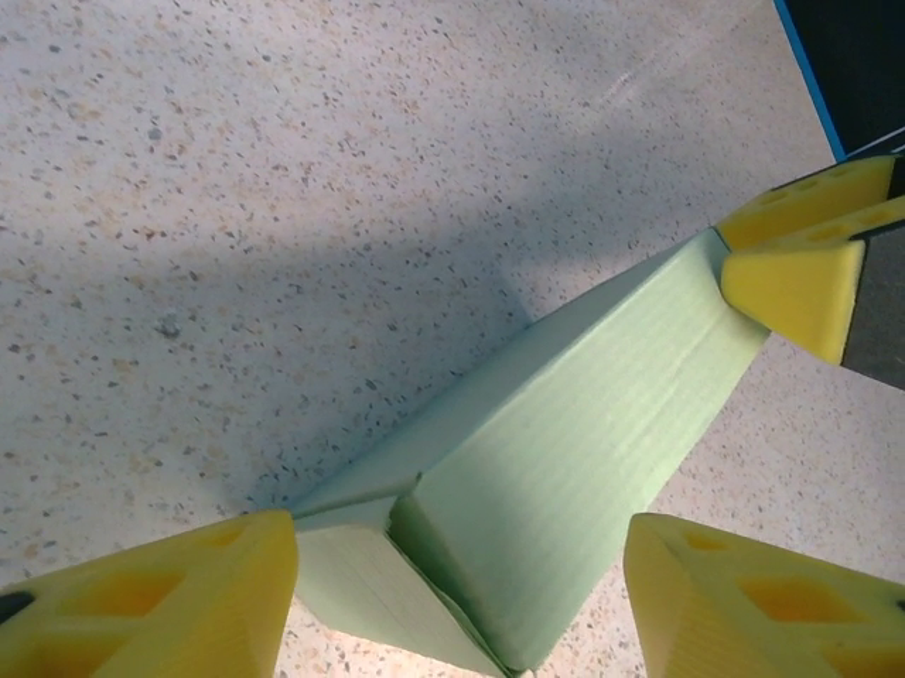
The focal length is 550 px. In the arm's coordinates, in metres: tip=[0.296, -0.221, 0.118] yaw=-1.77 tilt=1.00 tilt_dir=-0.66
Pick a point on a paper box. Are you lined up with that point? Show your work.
Paper box: at (567, 424)
Spot straight below the gripper: (449, 540)
Offset right in the picture ≈ 0.030 m
Offset up in the picture ≈ 0.024 m
Picture right, in the arm's axes = (cos(yaw), sin(yaw)) = (cos(-1.77), sin(-1.77)) = (-0.198, -0.980)
Picture up, in the arm's axes = (-sin(yaw), cos(yaw)) = (0.980, -0.198)
Move = offset right × picture right + offset up × picture up = 0.030 × (-0.198, -0.980) + 0.024 × (0.980, -0.198) = (0.018, -0.034) m
Goal = tip + move = (0.296, -0.221) + (0.018, -0.034) = (0.314, -0.255) m
Distance to move = √(0.018² + (-0.034)²) = 0.038 m
Lined up (within 0.02 m)? 0.038 ≥ 0.02, so no
